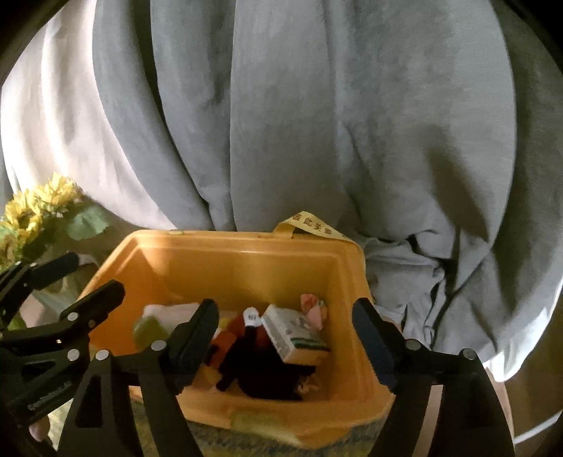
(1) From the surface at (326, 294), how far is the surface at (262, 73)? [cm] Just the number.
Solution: 25.7
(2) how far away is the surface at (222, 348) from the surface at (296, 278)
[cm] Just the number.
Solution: 11.9
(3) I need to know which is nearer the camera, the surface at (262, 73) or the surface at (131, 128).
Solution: surface at (262, 73)
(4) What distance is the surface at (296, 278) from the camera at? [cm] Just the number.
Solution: 25.9
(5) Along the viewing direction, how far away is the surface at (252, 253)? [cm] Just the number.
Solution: 24.2
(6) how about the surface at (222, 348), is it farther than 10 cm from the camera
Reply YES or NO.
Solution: YES.
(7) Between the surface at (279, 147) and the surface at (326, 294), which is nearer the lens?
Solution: surface at (279, 147)
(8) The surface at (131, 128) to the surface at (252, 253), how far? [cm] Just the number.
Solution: 21.8
